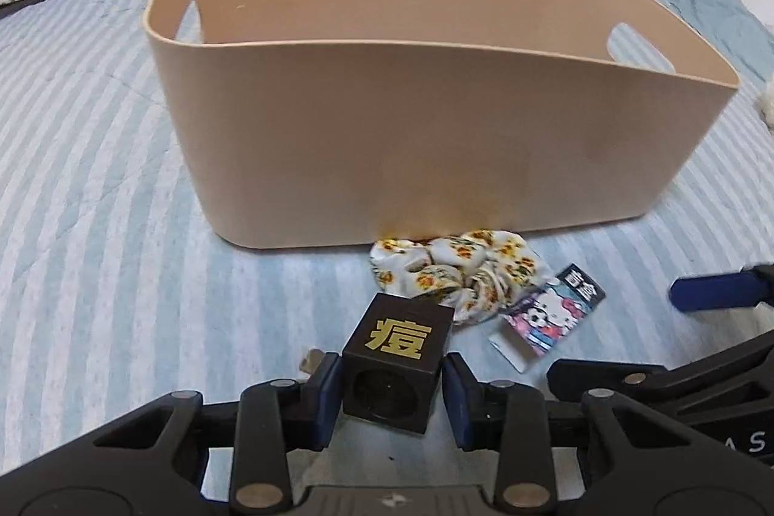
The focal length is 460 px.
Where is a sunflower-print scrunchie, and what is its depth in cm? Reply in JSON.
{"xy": [454, 271], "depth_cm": 19.6}
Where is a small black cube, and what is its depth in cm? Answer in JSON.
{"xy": [393, 362], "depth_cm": 14.0}
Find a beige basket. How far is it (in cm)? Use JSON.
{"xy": [424, 131], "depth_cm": 15.9}
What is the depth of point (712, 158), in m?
0.305
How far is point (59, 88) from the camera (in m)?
0.279
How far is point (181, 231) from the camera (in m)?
0.211
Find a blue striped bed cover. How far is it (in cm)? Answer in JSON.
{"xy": [58, 221], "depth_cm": 20.4}
